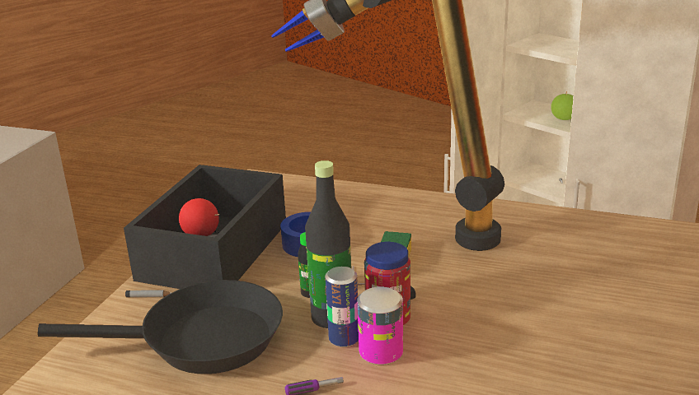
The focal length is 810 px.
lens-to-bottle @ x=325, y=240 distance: 1.35 metres.
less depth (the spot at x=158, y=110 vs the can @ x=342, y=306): The can @ x=342, y=306.
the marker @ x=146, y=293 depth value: 1.53 metres.
